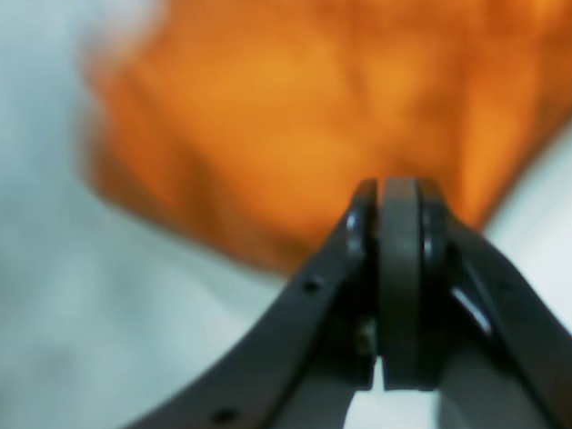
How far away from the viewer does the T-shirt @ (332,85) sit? approximately 21.8 cm
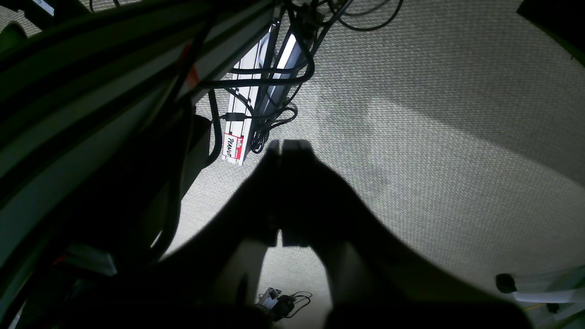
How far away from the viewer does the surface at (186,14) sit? approximately 16.1 cm
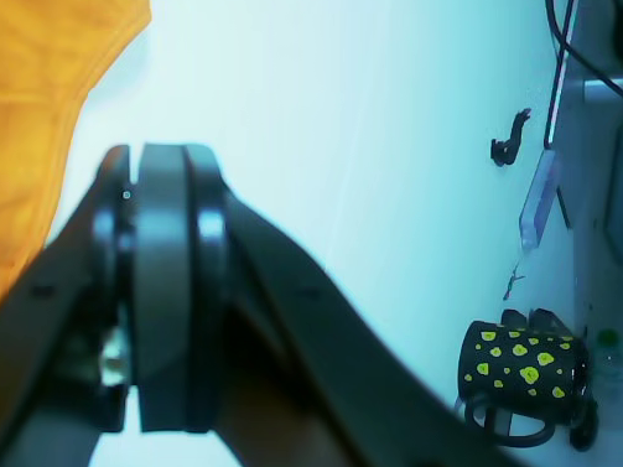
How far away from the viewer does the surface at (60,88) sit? approximately 21.2 cm
